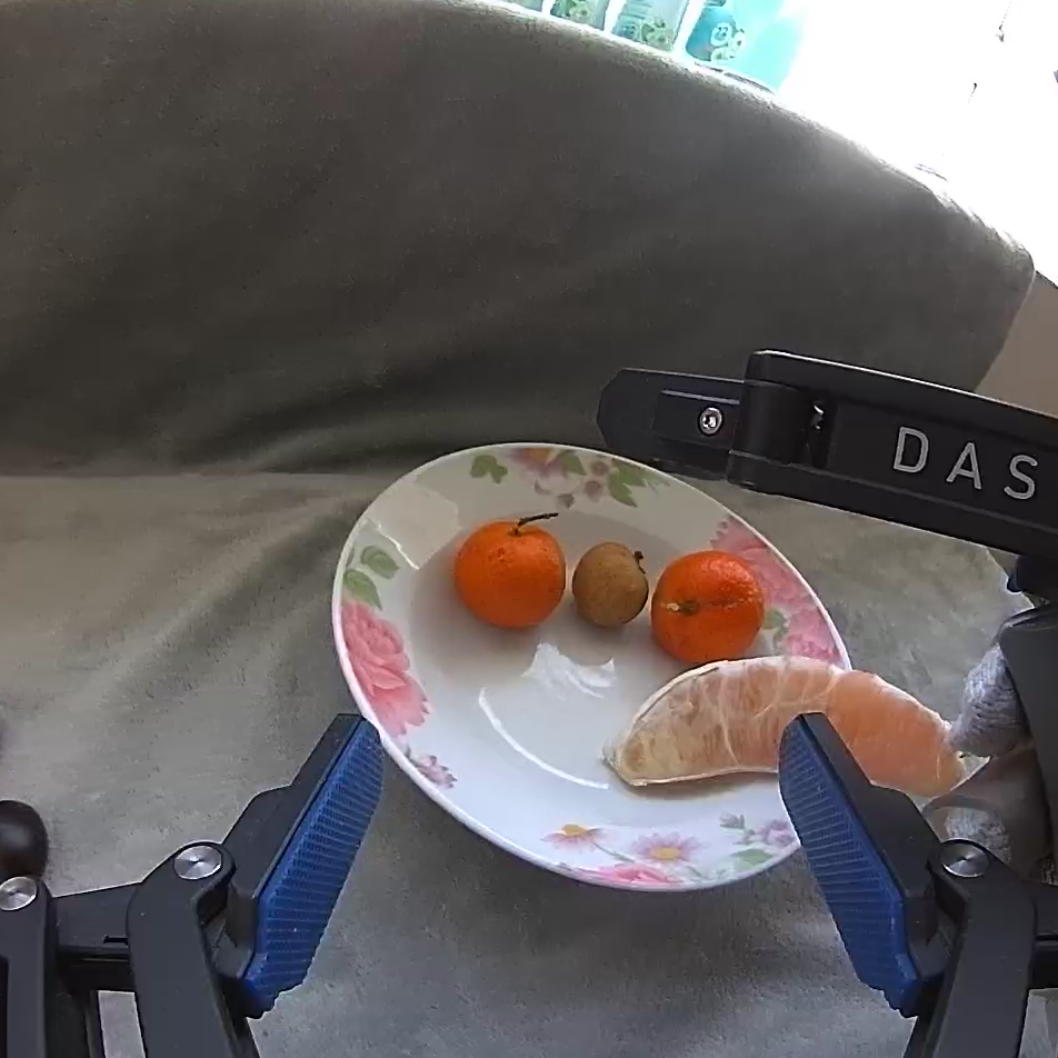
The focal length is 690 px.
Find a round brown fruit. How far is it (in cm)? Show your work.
Position in the image: (609, 585)
Endpoints: (599, 543), (619, 626)
Size in pixels = sqrt((619 - 599)^2 + (626 - 543)^2) = 85 px
Physical size: about 3.1 cm
Distance = focal length * physical size / size in pixels = 690 * 3.1 / 85 = 25.2 cm
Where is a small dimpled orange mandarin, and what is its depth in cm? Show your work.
Position in the image: (511, 565)
Endpoints: (453, 581), (564, 568)
Size in pixels = sqrt((564 - 453)^2 + (581 - 568)^2) = 112 px
Physical size: about 3.6 cm
Distance = focal length * physical size / size in pixels = 690 * 3.6 / 112 = 22.2 cm
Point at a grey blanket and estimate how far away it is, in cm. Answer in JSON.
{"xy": [220, 249], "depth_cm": 21.4}
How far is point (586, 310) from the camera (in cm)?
29.1
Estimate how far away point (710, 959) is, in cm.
16.9
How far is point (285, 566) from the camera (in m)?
0.221
